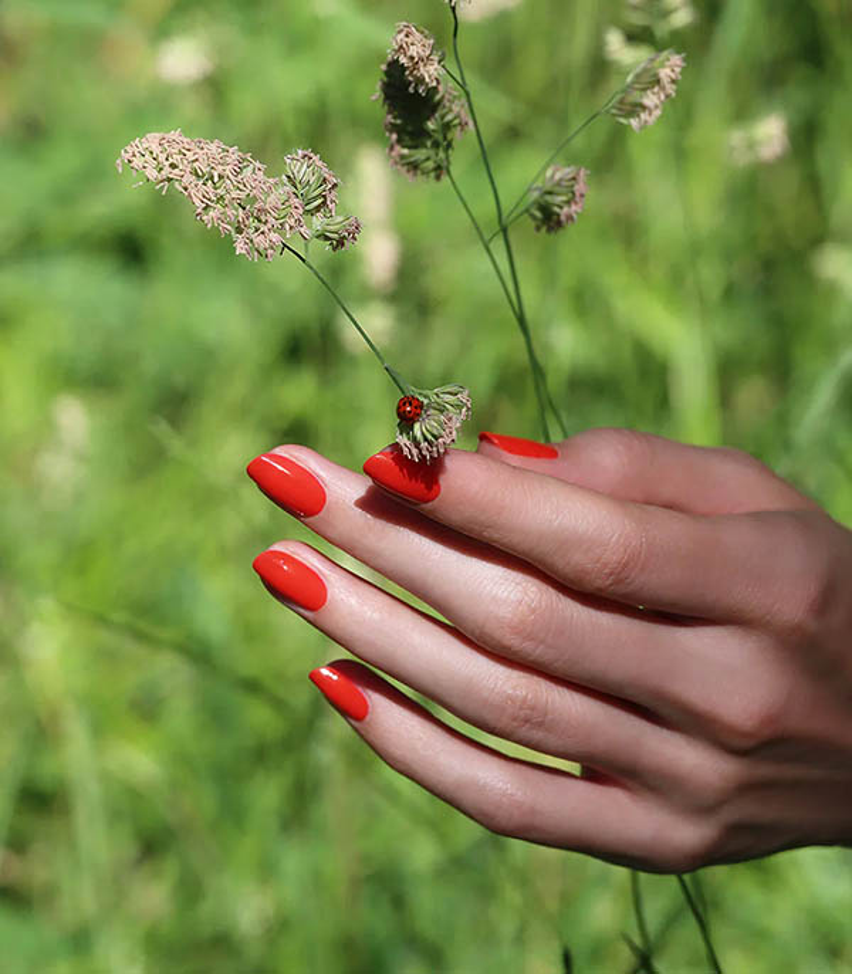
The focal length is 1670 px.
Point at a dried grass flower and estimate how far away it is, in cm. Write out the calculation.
Location: (243, 192)
Edges: (124, 149), (357, 232)
Span in pixels = √((357 - 124)² + (232 - 149)²) = 247 px
Actual span ≈ 4.1 cm
Depth = focal length · actual span / span in pixels = 1670 · 4.1 / 247 = 27.7 cm
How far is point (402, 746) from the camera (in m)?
0.365
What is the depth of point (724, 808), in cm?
36.1
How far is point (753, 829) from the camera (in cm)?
36.9
